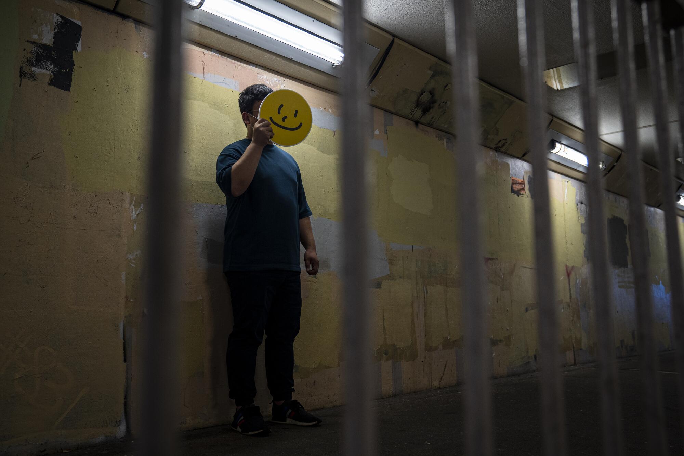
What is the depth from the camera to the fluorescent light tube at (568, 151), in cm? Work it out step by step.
Opposite edges: (549, 145), (587, 160)
True size across the line of sight: about 35.1 cm
Size in pixels = sqrt((587 - 549)^2 + (160 - 145)^2) = 41 px
Focal length: about 470 px
Distance from the camera = focal length * true size / size in pixels = 470 * 35.1 / 41 = 402.4 cm
